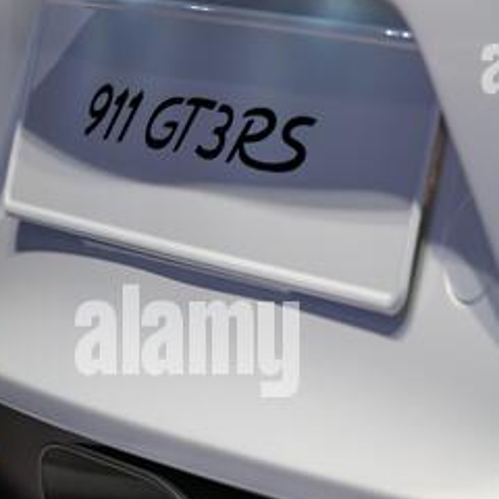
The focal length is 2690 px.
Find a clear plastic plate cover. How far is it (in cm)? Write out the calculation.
Location: (229, 129)
Endpoints: (30, 75), (429, 179)
Apparent size = sqrt((429 - 30)^2 + (179 - 75)^2) = 412 px
Actual size ≈ 23.0 cm
Distance from the camera = focal length * actual size / apparent size = 2690 * 23.0 / 412 = 150.2 cm
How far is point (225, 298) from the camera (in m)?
1.489
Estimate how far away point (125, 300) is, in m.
1.545
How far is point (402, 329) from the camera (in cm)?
140.7
